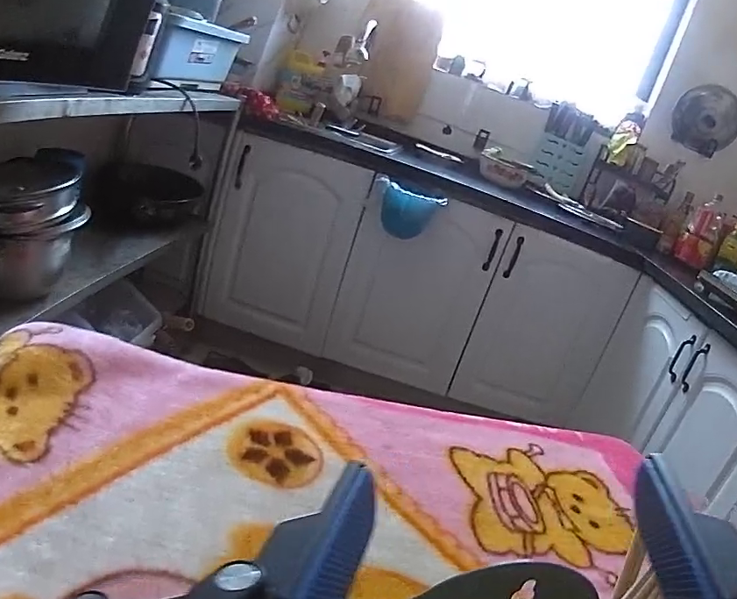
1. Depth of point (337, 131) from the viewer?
around 1.57 metres
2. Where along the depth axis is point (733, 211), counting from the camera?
around 1.78 metres
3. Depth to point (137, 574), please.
around 0.31 metres
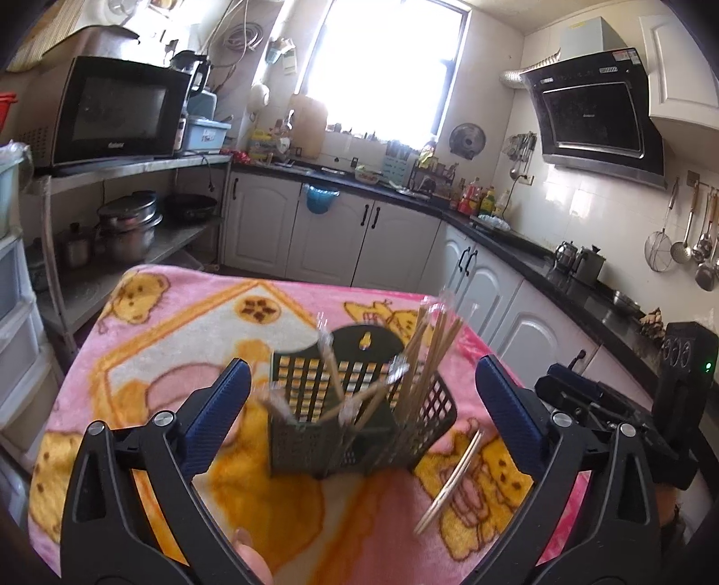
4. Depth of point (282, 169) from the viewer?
around 1.38 metres
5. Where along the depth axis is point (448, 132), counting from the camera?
around 1.80 metres
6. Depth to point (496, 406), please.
around 0.09 metres
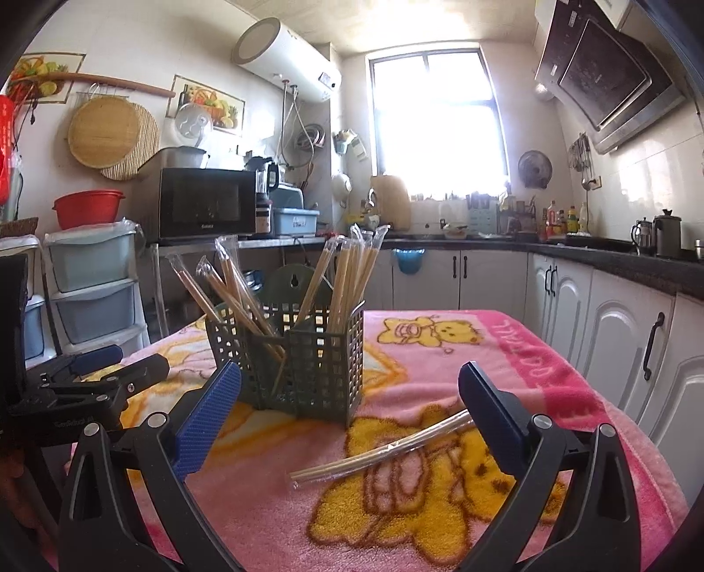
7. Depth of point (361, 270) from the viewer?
around 0.29 metres
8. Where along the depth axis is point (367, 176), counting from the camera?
around 2.13 metres
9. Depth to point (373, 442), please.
around 0.23 metres
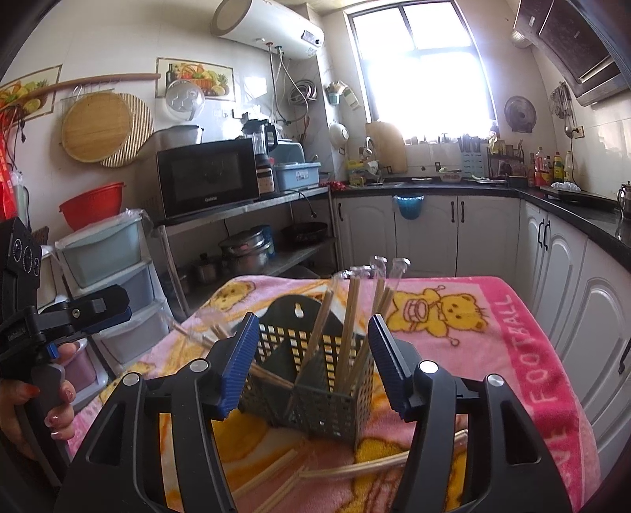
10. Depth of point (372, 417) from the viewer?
around 0.25 metres
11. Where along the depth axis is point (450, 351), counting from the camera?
around 0.33 metres
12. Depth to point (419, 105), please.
around 1.60 metres
